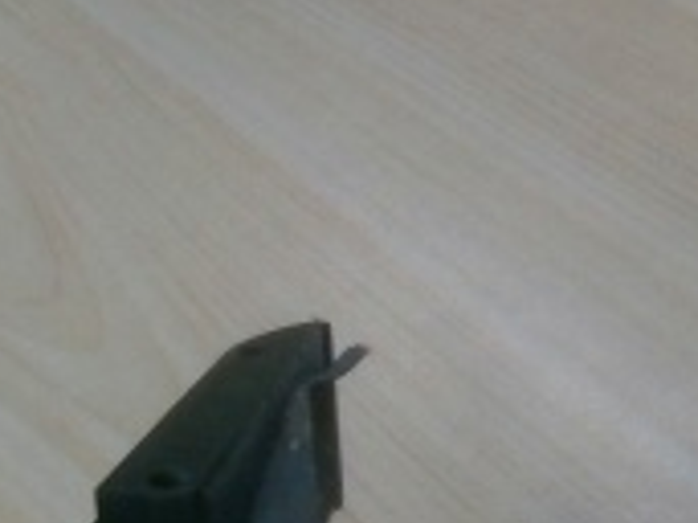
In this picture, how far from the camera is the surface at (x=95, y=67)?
Approx. 212 mm.
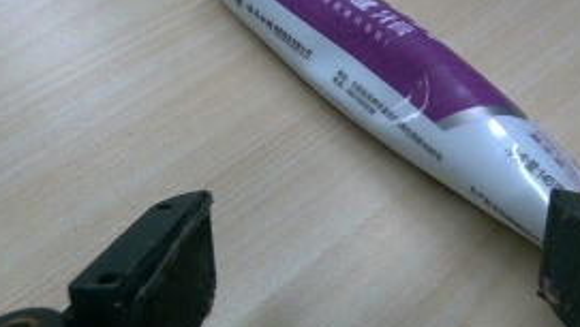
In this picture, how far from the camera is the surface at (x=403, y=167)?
Approx. 145 mm.
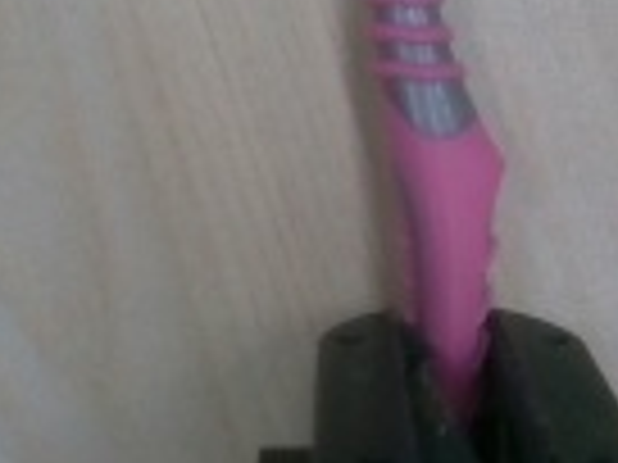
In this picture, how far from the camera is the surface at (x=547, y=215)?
Approx. 113 mm.
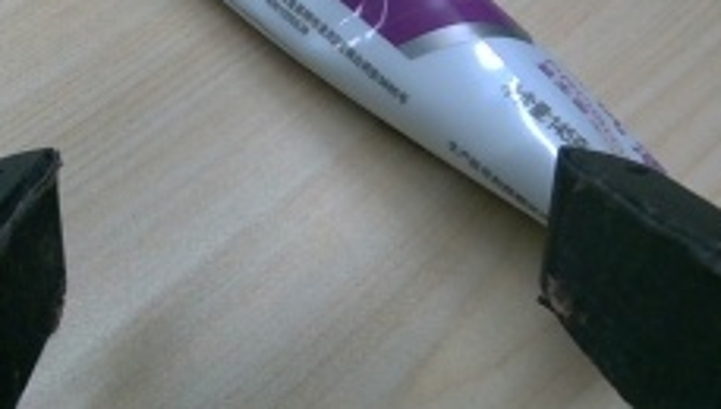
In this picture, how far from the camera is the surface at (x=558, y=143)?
Approx. 115 mm.
